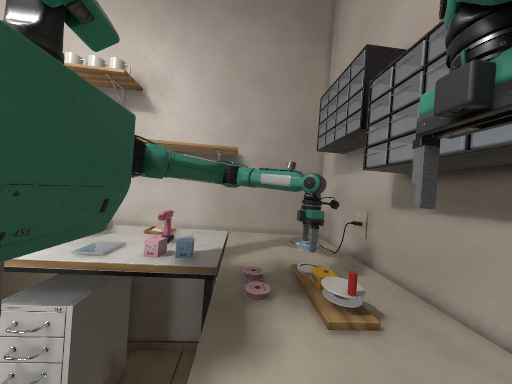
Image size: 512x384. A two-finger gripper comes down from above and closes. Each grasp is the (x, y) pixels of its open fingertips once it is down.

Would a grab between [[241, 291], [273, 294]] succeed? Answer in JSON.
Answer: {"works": true}

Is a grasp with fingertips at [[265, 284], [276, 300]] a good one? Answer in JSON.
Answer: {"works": false, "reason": "slips"}

